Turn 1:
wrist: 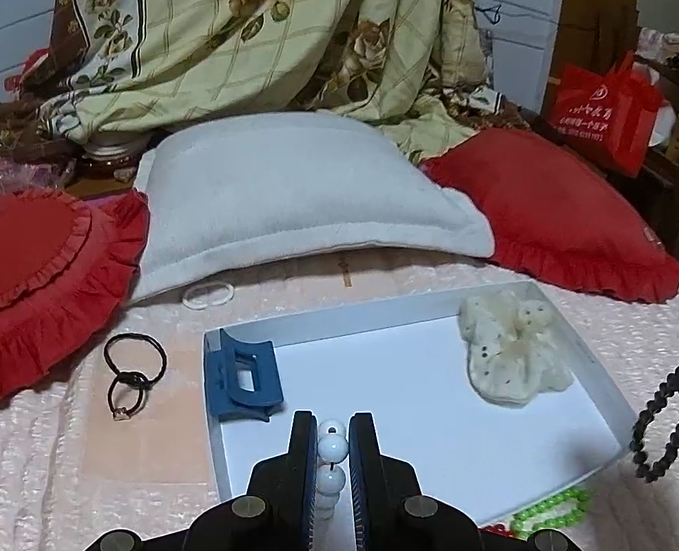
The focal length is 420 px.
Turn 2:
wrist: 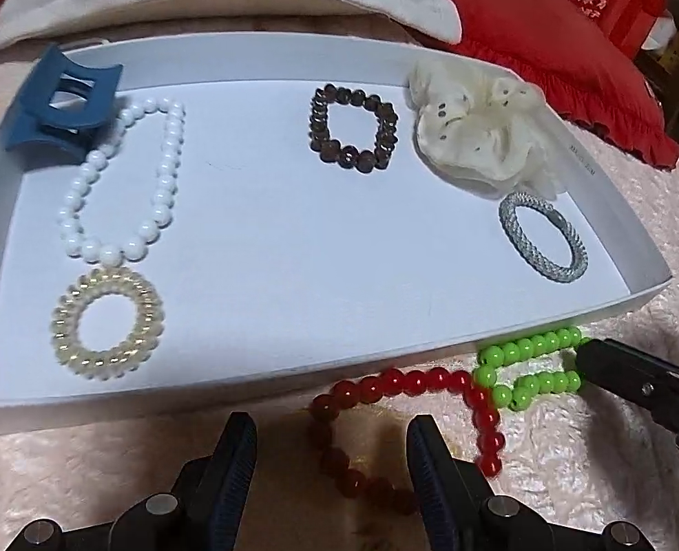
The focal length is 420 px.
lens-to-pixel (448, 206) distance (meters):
0.215
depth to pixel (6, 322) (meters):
0.125
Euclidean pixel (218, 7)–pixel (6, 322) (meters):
0.286
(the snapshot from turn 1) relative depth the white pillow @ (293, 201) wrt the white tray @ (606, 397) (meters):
0.096
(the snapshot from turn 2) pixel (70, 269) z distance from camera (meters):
0.145
